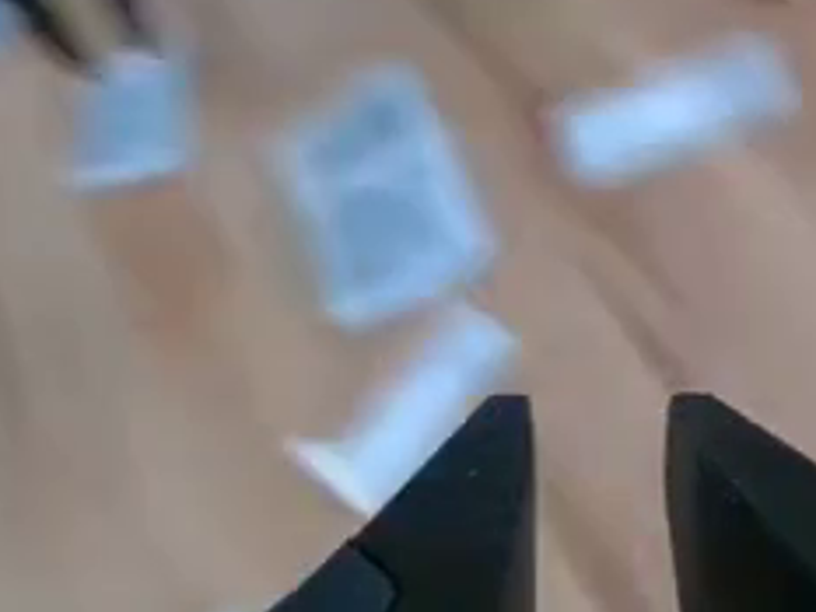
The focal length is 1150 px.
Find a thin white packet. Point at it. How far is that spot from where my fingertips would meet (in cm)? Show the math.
Where the fingertips would meet: at (626, 461), depth: about 10.9 cm
Thin white packet: at (642, 127), depth: about 31.2 cm
Ahead = object depth - fingertip depth = 31.2 - 10.9 = 20.3 cm
Right of the fingertips: about 2.4 cm
Down from the fingertips: about -5.6 cm
Total distance = sqrt(ahead^2 + right^2 + down^2) = sqrt(20.3^2 + 2.4^2 + (-5.6)^2) = 21.2 cm
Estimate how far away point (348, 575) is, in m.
0.071
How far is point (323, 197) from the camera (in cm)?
34.9
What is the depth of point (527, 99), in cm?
33.2
